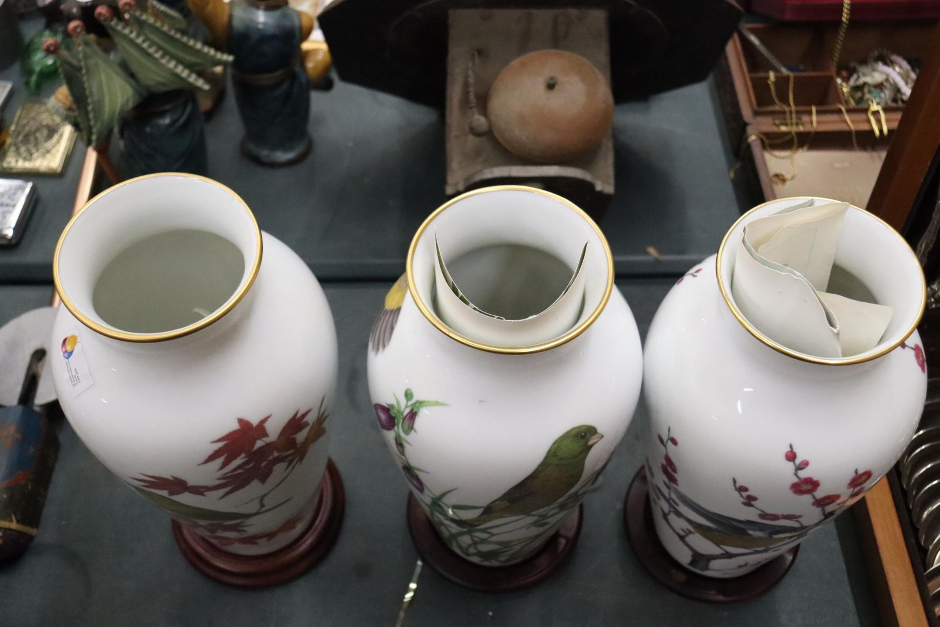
Q1. Say the depth of the vase with green bird at (x=500, y=383). Use a full sentence.
A1. In this image, the depth of the vase with green bird at (x=500, y=383) is roughly 69.0 cm.

Q2. The rolled paper inside vase at (x=803, y=282) is how far from the vase with pink blossom design at (x=775, y=407)? Use a full sentence.
A2. The 3D distance between the vase with pink blossom design at (x=775, y=407) and the rolled paper inside vase at (x=803, y=282) comes to 8.7 cm.

Q3. In the real world, how wide is the rolled paper inside vase at (x=803, y=282)? Tell me briefly.
A3. The rolled paper inside vase at (x=803, y=282) measures 10.0 cm across.

Q4. Please check if the vase with green bird at (x=500, y=383)'s width goes beyond 8 cm. True or false?
A4. True.

Q5. how wide the vase with pink blossom design at (x=775, y=407) is? Use a full sentence.
A5. Edge to edge, the vase with pink blossom design at (x=775, y=407) spans 17.2 cm.

